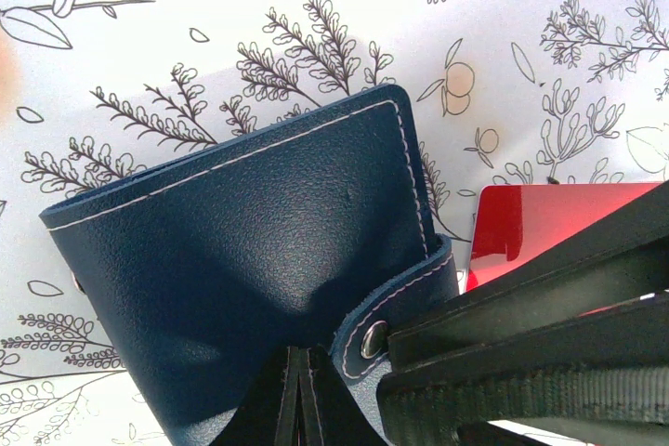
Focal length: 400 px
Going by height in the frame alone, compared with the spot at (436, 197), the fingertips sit lower.
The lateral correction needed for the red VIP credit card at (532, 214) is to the right.
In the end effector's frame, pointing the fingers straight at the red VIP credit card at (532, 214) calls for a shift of 0.070 m right and 0.023 m up.
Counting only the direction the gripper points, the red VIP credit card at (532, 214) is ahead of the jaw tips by 0.039 m.
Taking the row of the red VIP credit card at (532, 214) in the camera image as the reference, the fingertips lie below it.
